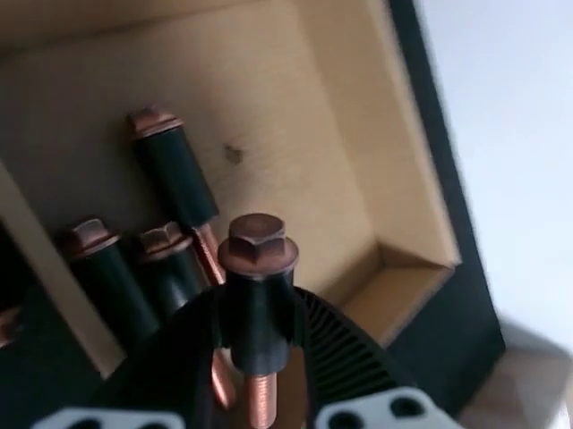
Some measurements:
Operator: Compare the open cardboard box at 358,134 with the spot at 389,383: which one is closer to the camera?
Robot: spot at 389,383
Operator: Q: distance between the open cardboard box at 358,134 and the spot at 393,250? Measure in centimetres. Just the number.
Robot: 6.7
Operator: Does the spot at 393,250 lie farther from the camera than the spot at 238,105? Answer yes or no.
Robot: Yes.
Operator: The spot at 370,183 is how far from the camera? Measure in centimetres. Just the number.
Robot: 21.3
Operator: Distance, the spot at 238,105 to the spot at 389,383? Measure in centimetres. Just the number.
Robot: 12.6
